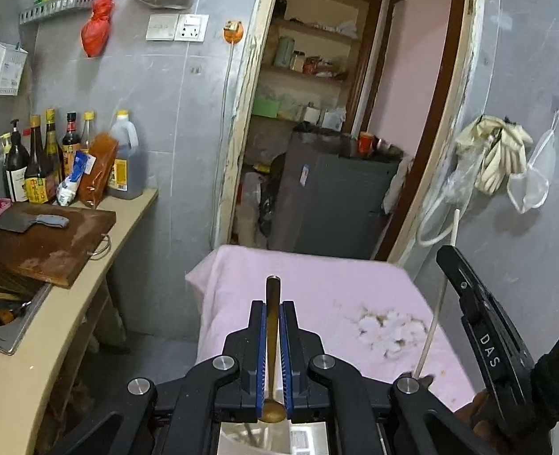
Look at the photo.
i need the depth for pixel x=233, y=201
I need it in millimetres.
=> It's 875 millimetres away.
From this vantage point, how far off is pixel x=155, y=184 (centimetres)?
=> 79.5 centimetres.
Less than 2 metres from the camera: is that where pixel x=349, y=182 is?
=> yes
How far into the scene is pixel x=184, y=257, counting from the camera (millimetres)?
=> About 942 millimetres from the camera.
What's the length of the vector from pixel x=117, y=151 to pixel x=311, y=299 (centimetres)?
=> Roughly 63.0 centimetres in a straight line.
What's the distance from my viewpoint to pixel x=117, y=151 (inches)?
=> It's roughly 25.1 inches from the lens.
